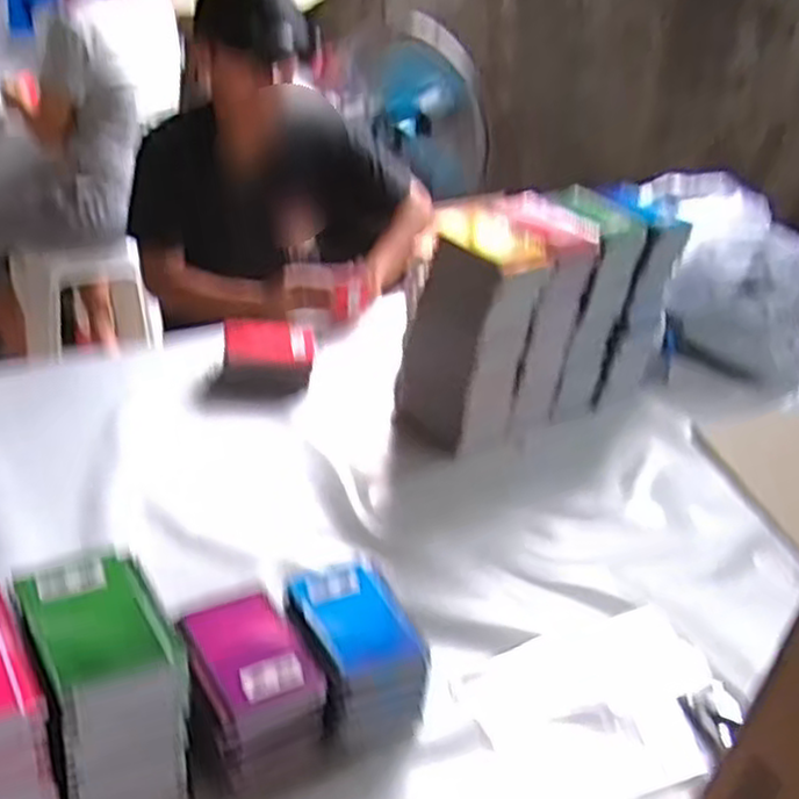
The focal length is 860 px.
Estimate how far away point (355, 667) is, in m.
0.768
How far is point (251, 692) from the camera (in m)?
0.715
